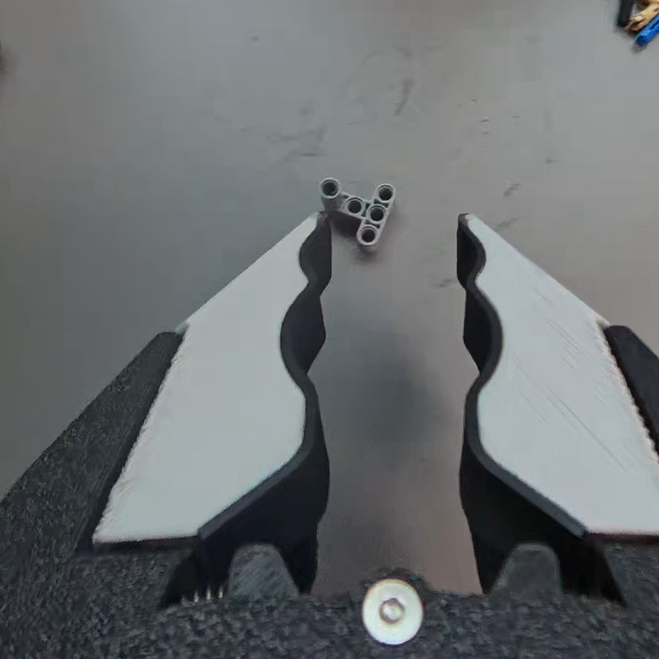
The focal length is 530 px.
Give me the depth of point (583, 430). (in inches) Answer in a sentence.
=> Looking through the camera, point (583, 430) is about 3 in away.
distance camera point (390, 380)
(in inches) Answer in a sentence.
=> The distance between the lens and point (390, 380) is 7 in.
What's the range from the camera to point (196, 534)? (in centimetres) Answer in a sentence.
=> Point (196, 534) has a depth from the camera of 7 cm.
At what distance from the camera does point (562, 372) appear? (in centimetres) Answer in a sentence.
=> Point (562, 372) has a depth from the camera of 8 cm.
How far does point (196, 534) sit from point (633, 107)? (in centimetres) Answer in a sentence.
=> The Euclidean distance from point (633, 107) to point (196, 534) measures 20 cm.
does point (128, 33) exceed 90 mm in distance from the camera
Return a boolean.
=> true
